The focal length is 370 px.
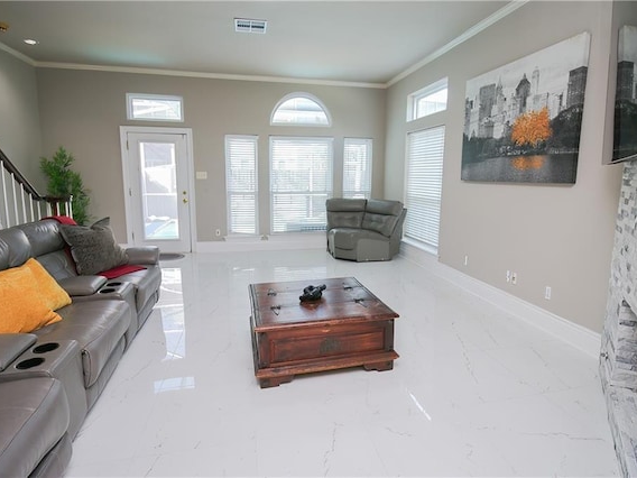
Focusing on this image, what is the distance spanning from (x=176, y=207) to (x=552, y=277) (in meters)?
5.49

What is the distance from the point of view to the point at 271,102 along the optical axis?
6351mm

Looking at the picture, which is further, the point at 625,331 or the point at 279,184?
the point at 279,184

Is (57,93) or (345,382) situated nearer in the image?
(345,382)

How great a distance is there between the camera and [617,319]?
2.15 m

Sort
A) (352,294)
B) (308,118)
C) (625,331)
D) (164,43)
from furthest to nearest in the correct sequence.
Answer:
(308,118) > (164,43) > (352,294) > (625,331)

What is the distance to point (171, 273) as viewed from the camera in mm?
5099

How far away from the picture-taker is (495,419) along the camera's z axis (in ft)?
6.67

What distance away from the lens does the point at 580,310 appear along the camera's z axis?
9.55ft

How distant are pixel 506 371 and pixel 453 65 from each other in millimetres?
3682

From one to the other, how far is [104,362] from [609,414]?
2.85m

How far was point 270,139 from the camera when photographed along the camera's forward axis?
254 inches

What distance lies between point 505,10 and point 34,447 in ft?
15.2

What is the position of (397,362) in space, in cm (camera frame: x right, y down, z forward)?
(57, 88, 265)

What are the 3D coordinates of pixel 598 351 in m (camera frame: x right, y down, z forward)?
(2.08, 0.84, 2.73)

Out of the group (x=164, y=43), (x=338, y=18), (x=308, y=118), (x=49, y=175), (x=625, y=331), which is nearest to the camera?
(x=625, y=331)

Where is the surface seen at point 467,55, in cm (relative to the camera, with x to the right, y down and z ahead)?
(172, -212, 427)

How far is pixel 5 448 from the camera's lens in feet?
4.04

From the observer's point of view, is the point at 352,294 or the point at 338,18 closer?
the point at 352,294

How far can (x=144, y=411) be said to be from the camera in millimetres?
2127

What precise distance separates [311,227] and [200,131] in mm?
2491

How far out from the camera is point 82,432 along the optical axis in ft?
6.38

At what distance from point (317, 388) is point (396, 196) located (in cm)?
465
